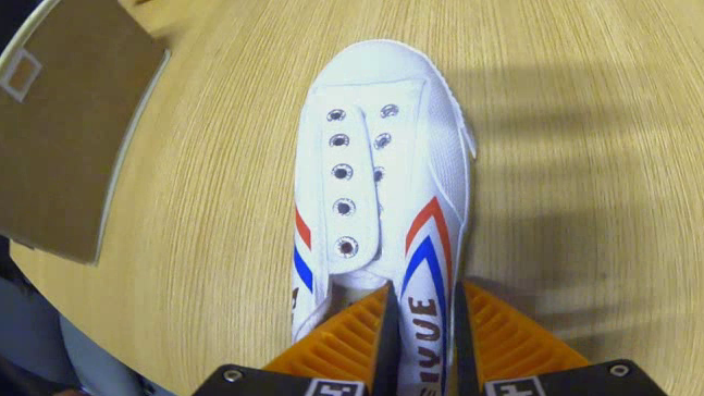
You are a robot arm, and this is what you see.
> How far away from the viewer does the wooden table @ (642, 98) sit? Round it.
I'd estimate 6 in.
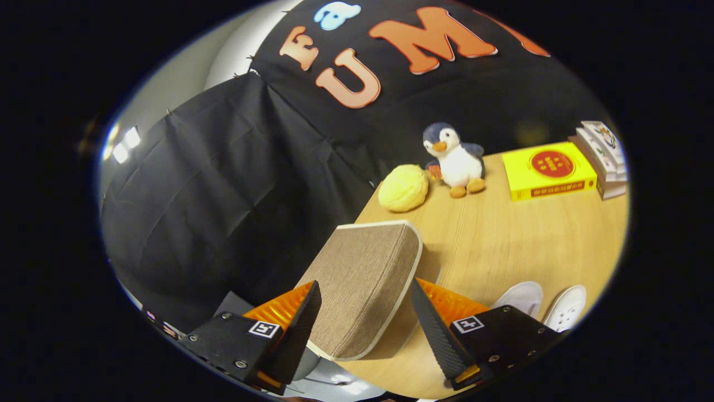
> How far away from the viewer does the round yellow cushion @ (403, 188) sit? Round it.
I'd estimate 20 in.
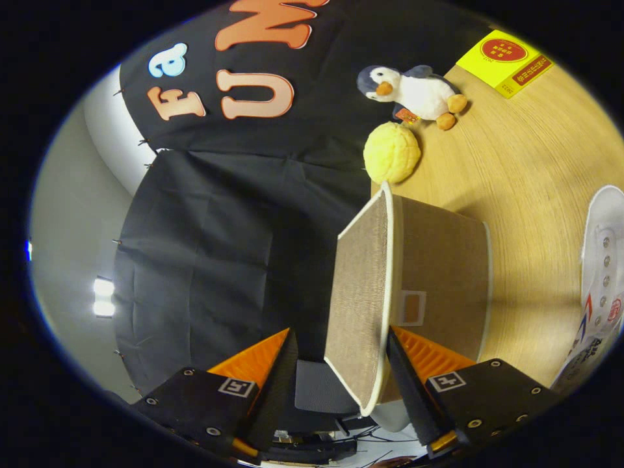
> How far away from the viewer does the plush penguin @ (415, 91) sit? Round it.
I'd estimate 11 in.
